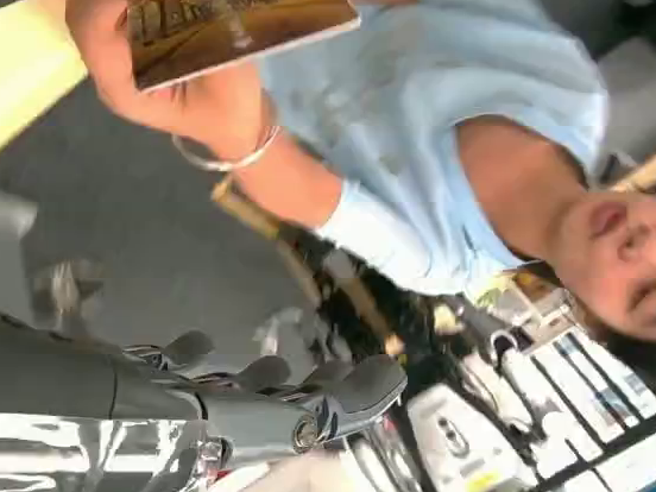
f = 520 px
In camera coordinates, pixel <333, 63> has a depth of 78.6 cm.
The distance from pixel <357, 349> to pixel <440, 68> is 141.3 cm.
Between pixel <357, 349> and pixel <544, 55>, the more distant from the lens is pixel <357, 349>.
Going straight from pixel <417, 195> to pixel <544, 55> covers 25.3 cm.
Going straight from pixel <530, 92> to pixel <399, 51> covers 18.6 cm.
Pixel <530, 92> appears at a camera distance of 70.0 cm.
